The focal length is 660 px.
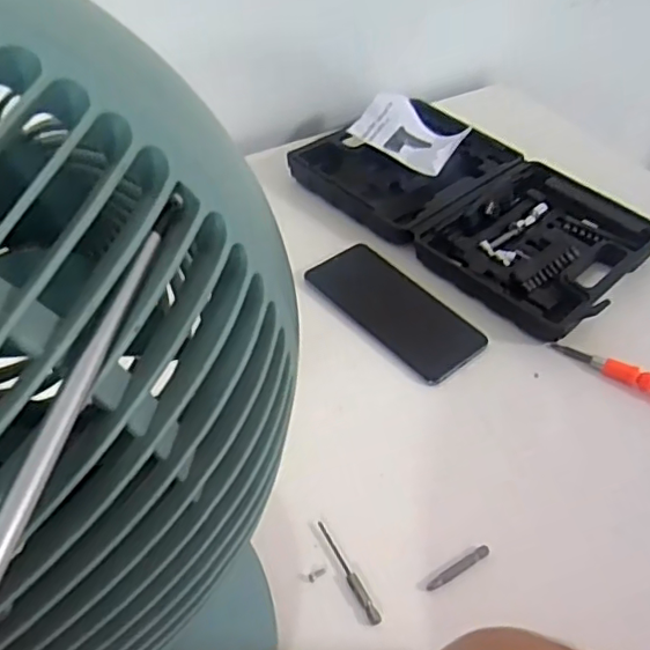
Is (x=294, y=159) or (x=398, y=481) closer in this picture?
(x=398, y=481)

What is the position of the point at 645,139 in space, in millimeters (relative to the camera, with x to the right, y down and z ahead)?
(624, -361, 1239)

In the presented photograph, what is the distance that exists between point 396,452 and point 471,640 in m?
0.193

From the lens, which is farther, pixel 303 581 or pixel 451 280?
pixel 451 280

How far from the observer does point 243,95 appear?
971mm

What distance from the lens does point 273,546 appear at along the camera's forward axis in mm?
423

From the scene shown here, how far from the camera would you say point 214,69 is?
953 mm

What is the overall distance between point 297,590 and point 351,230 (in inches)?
13.53

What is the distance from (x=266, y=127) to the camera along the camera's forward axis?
99.2 cm

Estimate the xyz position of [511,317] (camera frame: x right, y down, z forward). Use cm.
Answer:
(16.3, -0.7, 56.0)

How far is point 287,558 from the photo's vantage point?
0.419 m

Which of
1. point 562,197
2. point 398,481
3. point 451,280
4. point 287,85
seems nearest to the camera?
point 398,481

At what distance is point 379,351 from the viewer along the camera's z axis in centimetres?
53.8

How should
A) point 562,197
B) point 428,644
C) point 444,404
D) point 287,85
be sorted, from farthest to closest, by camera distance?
point 287,85 → point 562,197 → point 444,404 → point 428,644

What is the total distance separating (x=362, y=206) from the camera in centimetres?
63.1

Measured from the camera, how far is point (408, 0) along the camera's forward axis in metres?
0.891

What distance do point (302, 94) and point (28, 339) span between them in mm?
873

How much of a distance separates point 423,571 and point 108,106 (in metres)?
0.348

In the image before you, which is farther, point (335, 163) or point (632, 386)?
point (335, 163)

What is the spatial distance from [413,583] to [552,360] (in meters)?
0.227

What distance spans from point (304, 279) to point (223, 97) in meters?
0.513

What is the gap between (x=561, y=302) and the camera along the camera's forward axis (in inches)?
22.12

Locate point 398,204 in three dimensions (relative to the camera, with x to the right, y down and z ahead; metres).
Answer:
(0.076, -0.123, 0.673)
